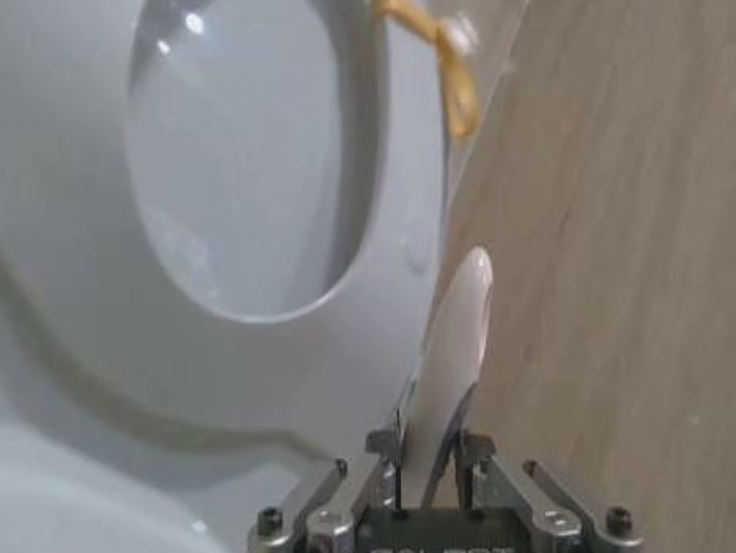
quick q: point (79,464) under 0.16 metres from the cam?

no

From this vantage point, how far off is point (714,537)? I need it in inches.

That's 19.0 inches.

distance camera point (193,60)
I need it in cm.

About 42.3 centimetres.

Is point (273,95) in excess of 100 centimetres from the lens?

no

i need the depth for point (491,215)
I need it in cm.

89.9 centimetres.

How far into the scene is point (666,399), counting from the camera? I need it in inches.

22.4 inches from the camera.

